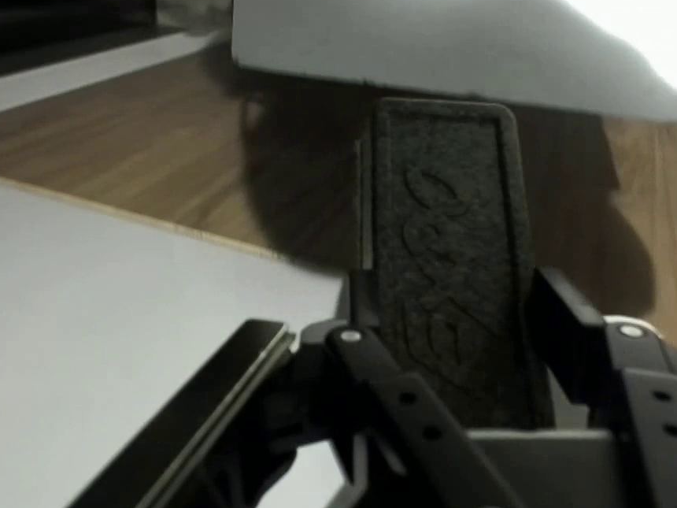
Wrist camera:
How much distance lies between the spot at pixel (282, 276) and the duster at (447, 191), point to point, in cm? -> 29.9 cm
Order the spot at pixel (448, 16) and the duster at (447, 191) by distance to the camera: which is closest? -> The duster at (447, 191)
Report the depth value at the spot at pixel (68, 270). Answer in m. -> 0.459 m
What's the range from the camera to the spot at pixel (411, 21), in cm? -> 30.4 cm
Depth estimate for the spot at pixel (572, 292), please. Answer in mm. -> 146 mm
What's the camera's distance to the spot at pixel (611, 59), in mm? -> 272 mm
